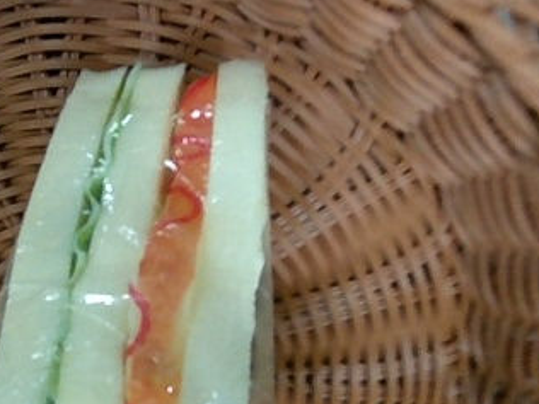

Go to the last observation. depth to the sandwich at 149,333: 11.8 cm
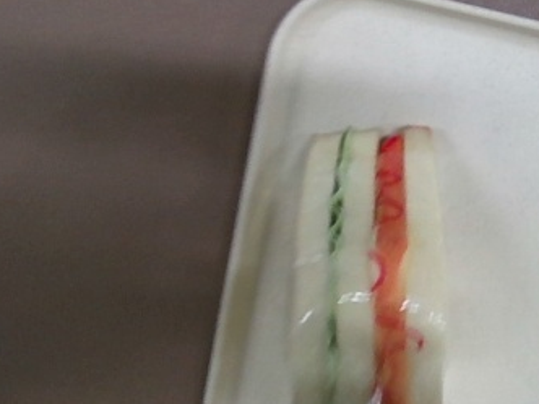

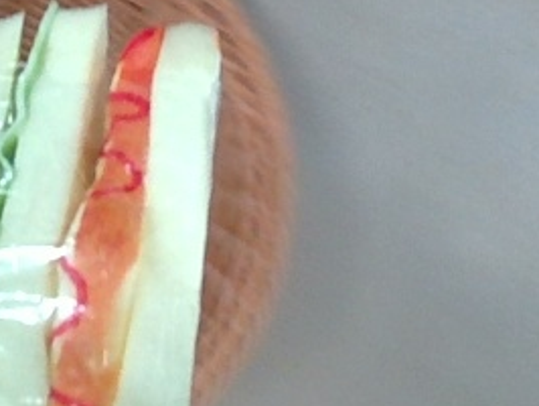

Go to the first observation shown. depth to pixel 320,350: 18.9 cm
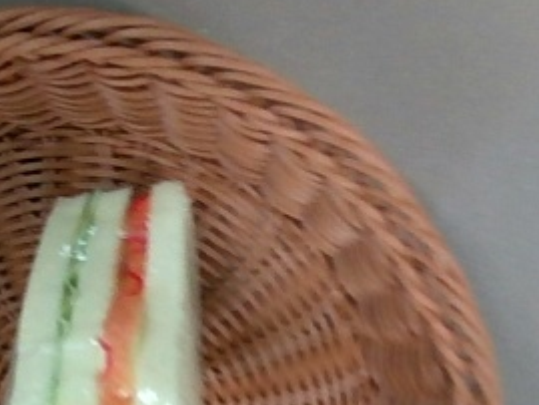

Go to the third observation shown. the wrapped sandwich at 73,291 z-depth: 11.6 cm
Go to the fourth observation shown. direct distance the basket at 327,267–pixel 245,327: 3.8 cm
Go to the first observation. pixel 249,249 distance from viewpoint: 12.6 cm
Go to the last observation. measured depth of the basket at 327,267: 28.6 cm
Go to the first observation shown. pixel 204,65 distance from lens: 17.4 cm
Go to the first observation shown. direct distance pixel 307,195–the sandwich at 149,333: 7.6 cm
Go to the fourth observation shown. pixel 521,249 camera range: 29.4 cm
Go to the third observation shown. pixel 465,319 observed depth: 40.7 cm
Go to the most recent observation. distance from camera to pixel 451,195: 29.3 cm
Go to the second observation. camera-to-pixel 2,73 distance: 27.7 cm
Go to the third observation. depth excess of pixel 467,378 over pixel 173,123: 28.4 cm
